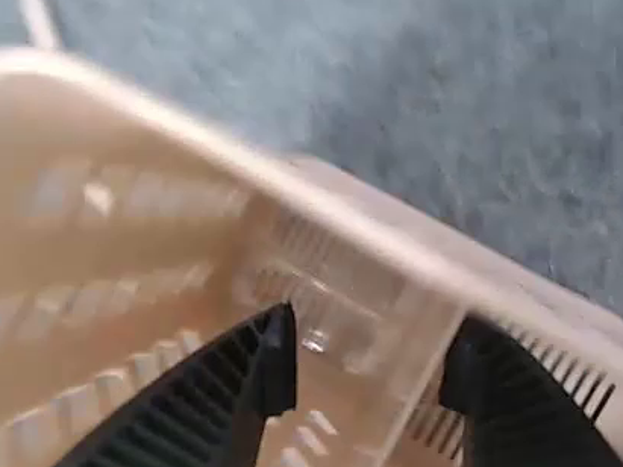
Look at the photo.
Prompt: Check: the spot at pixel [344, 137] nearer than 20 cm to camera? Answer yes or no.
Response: No

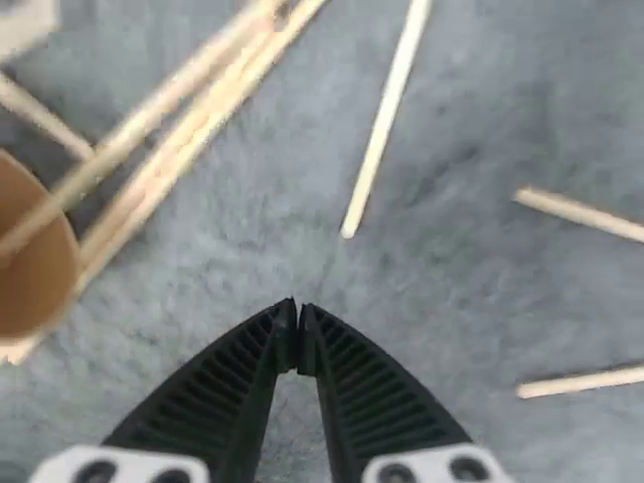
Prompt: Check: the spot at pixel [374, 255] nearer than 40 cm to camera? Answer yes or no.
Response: Yes

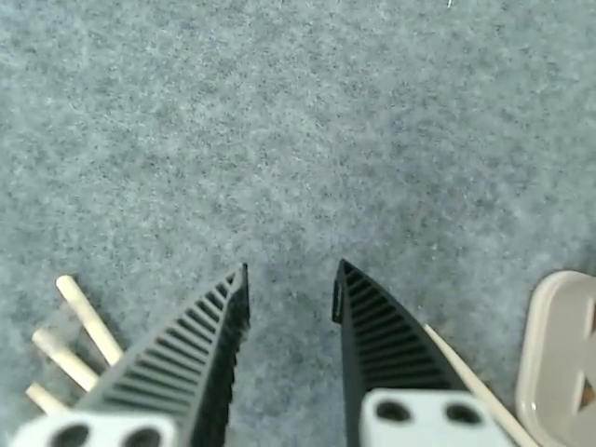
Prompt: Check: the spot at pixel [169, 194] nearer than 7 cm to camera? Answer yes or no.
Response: No

